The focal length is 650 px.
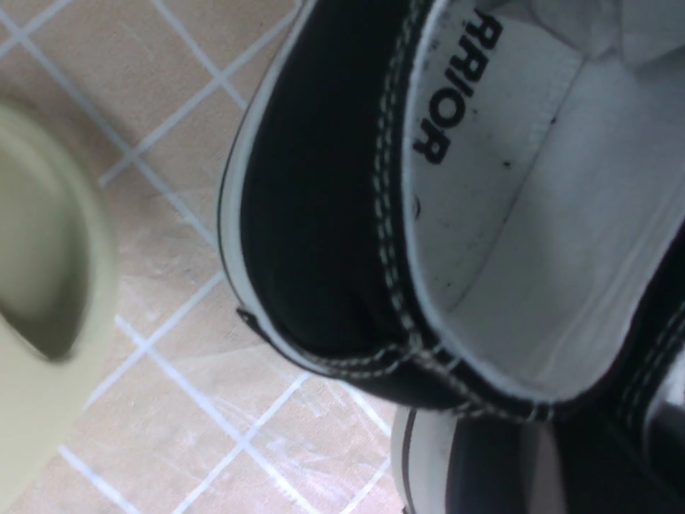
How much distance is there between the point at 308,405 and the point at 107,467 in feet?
0.23

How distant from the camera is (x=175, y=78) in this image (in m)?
0.22

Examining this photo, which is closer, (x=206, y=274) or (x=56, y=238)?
(x=56, y=238)

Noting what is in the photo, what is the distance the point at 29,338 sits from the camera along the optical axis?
0.17 meters

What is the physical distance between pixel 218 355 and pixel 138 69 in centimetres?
9.9

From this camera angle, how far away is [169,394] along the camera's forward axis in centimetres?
21.5

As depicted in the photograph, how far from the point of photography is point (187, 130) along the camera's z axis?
0.22 metres

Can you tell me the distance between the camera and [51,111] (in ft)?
0.66

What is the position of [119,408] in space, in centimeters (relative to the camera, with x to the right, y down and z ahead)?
(-7.3, 5.0, 21.0)

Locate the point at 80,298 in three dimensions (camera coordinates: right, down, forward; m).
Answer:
(-0.074, 0.012, 0.182)

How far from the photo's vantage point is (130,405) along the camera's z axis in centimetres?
21.1

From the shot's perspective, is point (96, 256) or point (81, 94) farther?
point (81, 94)

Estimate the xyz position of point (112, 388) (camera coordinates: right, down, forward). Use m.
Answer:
(-0.075, 0.043, 0.209)

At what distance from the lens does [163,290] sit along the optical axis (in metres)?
0.21

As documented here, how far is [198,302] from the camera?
0.22 meters

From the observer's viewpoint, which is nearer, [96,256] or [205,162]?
[96,256]

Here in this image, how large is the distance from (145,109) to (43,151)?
0.140 ft

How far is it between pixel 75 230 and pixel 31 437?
0.06 metres

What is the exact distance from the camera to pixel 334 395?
238 mm

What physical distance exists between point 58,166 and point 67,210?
1.3 centimetres
